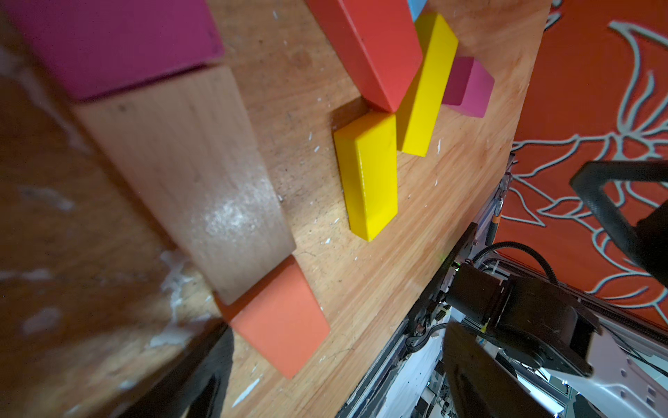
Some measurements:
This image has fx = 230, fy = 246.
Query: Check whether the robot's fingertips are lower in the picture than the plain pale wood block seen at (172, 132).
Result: Yes
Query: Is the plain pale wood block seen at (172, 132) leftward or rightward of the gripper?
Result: Left
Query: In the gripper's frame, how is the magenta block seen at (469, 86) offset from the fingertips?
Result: Right 0.088 m, up 0.082 m, forward 0.109 m
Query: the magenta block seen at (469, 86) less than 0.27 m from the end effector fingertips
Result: Yes
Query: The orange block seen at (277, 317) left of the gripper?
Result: Yes
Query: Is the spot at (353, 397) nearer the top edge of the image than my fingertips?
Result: No
